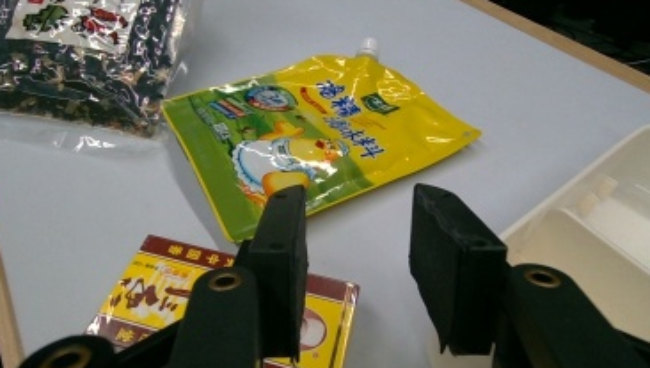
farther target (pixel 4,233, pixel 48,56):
pixel 48,56
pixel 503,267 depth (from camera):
2.8 inches
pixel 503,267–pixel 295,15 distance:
16.4 inches
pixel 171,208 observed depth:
9.9 inches
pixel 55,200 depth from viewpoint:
9.9 inches
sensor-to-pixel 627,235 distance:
9.8 inches
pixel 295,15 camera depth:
16.9 inches
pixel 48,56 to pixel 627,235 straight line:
16.9 inches
